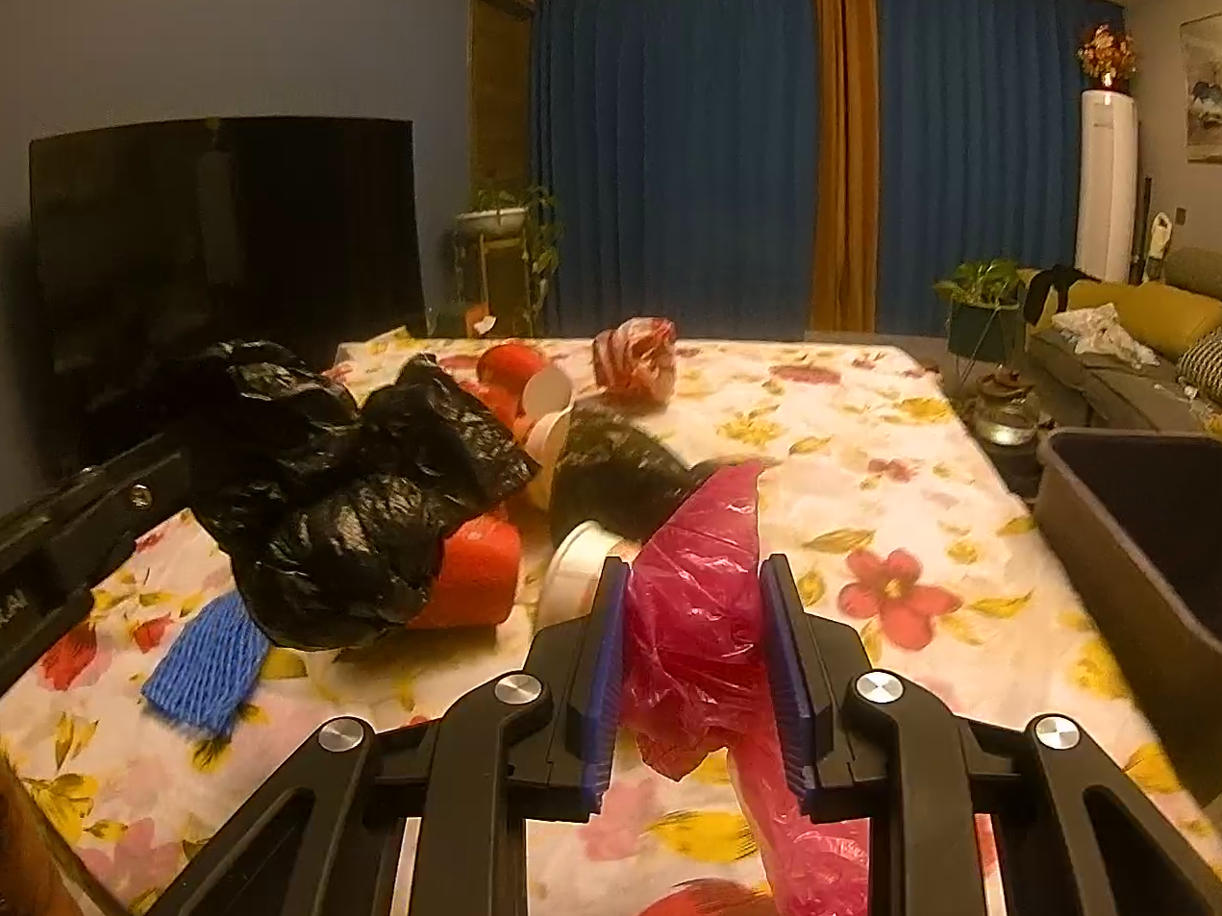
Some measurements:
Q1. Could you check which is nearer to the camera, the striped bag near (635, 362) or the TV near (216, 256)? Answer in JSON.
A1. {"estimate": "striped bag"}

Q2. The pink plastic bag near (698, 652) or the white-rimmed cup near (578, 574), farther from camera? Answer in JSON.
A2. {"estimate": "white-rimmed cup"}

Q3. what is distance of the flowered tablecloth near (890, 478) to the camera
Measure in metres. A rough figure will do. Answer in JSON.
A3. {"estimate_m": 0.42}

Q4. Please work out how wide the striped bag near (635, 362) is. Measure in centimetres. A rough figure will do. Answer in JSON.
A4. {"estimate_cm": 7}

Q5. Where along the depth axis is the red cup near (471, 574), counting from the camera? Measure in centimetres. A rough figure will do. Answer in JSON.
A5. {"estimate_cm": 25}

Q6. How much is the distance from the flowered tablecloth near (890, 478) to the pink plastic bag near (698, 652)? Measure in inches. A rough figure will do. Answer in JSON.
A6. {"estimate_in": 13}

